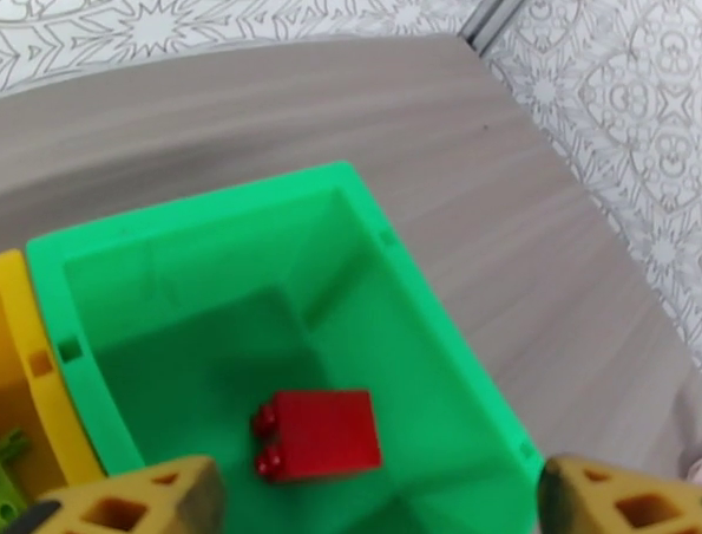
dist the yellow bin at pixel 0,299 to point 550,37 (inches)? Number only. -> 20.2
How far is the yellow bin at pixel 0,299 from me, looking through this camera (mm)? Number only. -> 113
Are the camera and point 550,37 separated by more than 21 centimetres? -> Yep
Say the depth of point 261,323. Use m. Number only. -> 0.220
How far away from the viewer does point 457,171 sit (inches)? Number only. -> 13.1
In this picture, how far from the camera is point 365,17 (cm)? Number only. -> 38.8
